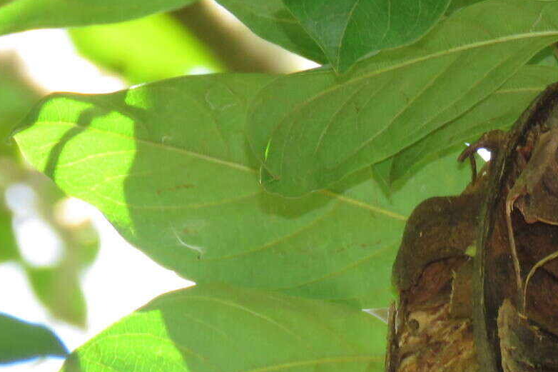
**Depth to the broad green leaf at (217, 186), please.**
Approximately 53.4 centimeters

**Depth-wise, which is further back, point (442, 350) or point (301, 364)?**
Point (301, 364)

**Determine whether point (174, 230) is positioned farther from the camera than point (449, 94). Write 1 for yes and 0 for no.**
1

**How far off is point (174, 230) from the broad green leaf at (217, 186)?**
Approximately 1.6 centimeters

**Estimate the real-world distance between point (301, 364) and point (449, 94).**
Approximately 12.0 centimeters

